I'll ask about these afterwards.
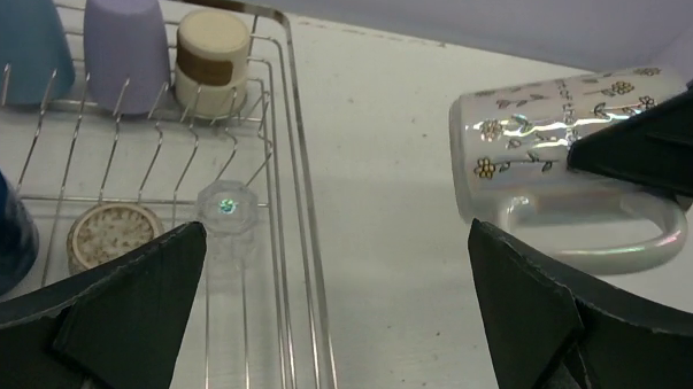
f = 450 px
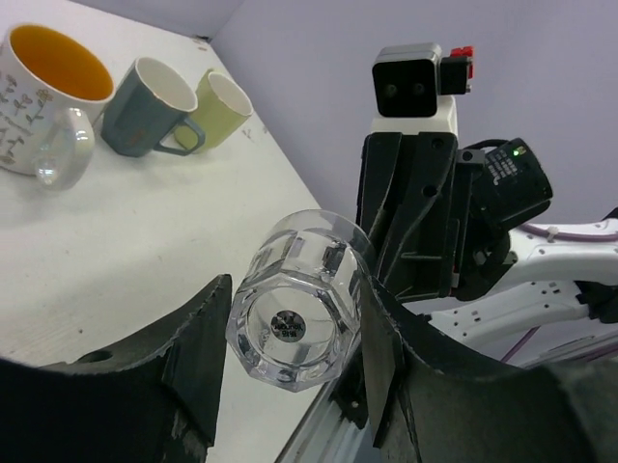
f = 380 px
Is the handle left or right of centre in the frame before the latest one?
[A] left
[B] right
[B] right
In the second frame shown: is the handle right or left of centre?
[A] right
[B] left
[B] left
